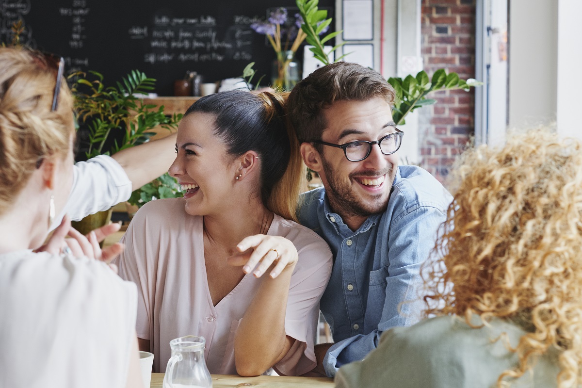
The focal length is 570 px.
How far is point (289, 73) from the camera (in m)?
4.773
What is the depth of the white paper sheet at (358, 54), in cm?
490.2
